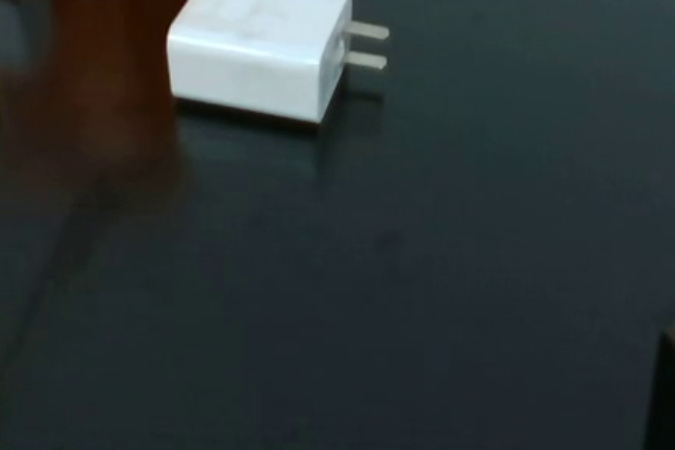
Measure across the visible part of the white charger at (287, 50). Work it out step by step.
Real span ≈ 7.9 cm
Opposite edges: (170, 31), (383, 66)
Apparent span = √((383 − 170)² + (66 − 31)²) = 216 px
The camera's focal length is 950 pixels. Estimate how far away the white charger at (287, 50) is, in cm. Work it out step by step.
Depth = focal length × real span / apparent span = 950 × 7.9 / 216 = 34.7 cm
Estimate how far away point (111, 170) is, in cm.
30.6
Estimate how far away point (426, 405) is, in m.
0.247
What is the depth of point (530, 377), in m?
0.255
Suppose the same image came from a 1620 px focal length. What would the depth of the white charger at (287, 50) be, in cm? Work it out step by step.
Depth = focal length × real span / apparent span = 1620 × 7.9 / 216 = 59.2 cm
